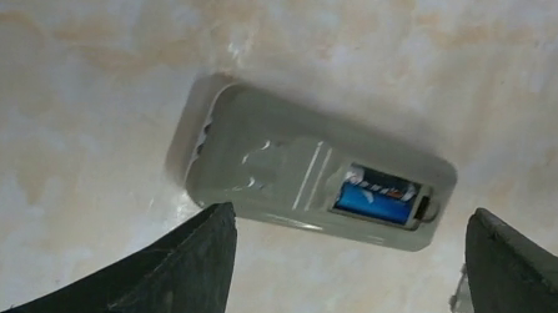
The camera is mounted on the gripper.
Measured at the fingertips, my distance to the blue battery at [378, 195] is 91 mm.
